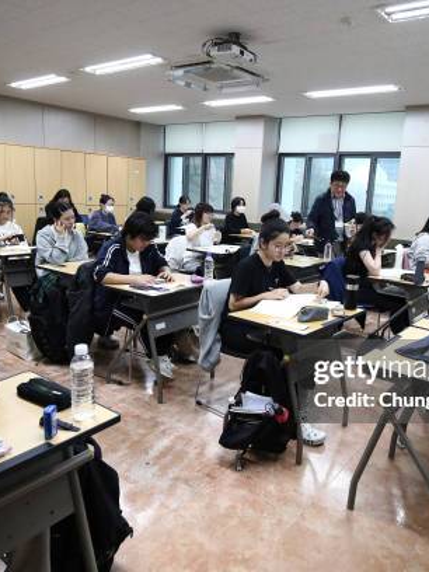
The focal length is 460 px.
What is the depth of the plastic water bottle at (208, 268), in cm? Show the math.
Opposite edges: (208, 253), (208, 280)
True span ≈ 26.1 cm
Apparent span = 280 − 253 = 27 px
Distance = focal length × true span / apparent span = 460 × 26.1 / 27 = 444.7 cm
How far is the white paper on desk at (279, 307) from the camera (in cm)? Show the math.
Opposite edges: (252, 311), (315, 302)
True span ≈ 38.3 cm
Apparent span = √((315 − 252)² + (311 − 302)²) = 64 px
Distance = focal length × true span / apparent span = 460 × 38.3 / 64 = 275.3 cm
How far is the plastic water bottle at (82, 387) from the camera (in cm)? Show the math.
Opposite edges: (81, 343), (83, 422)
True span ≈ 24.7 cm
Apparent span = √((83 − 81)² + (422 − 343)²) = 79 px
Distance = focal length × true span / apparent span = 460 × 24.7 / 79 = 143.8 cm
